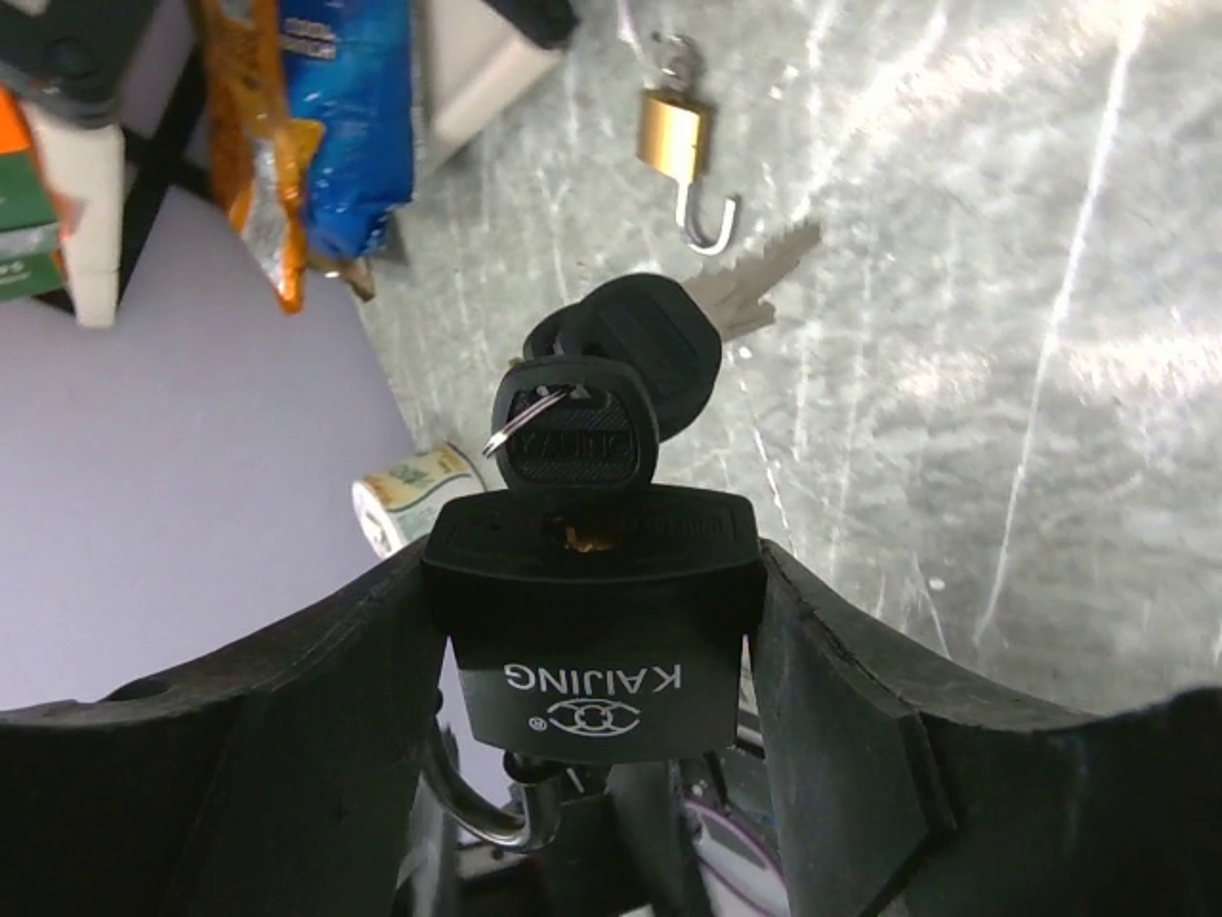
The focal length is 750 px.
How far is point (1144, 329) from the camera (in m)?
0.24
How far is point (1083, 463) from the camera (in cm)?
27.1
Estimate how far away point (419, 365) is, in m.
0.70
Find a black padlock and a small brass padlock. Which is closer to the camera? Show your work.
Black padlock: pixel (596, 625), depth ≈ 12.2 cm
Small brass padlock: pixel (673, 142), depth ≈ 33.9 cm
Compare the depths: 12.2 < 33.9
Answer: black padlock
